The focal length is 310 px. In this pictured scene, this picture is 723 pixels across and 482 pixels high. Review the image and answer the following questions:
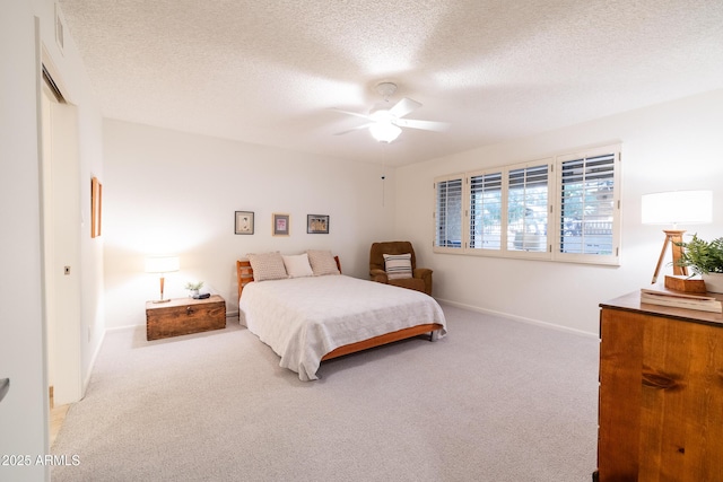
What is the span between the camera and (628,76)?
265cm

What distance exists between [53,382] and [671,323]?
11.9 ft

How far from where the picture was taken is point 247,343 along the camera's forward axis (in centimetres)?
356

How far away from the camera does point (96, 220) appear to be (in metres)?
3.11

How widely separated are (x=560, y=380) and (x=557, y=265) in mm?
1788

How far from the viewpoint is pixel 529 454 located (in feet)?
5.98

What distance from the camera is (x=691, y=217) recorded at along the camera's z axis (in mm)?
2467

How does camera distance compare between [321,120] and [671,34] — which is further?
[321,120]

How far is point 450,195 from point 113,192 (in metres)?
4.79

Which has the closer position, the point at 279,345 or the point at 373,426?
the point at 373,426

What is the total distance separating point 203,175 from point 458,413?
4.19 meters

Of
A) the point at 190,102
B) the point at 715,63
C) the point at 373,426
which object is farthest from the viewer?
the point at 190,102

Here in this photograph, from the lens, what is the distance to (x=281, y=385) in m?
2.60

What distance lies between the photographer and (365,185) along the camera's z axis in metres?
6.00

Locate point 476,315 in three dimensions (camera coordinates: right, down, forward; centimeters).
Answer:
(172, 112, 473)

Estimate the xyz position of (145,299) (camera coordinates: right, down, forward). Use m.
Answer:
(-2.78, 0.75, 4.05)

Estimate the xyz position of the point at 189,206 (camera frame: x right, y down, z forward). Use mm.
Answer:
(-2346, -477, 4289)

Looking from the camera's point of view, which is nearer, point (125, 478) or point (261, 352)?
point (125, 478)

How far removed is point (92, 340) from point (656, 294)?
4.10m

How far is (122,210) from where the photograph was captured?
3877 millimetres

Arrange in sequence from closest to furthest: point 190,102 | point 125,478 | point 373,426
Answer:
point 125,478 < point 373,426 < point 190,102

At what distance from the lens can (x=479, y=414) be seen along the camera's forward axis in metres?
2.20

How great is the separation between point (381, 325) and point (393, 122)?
1963mm
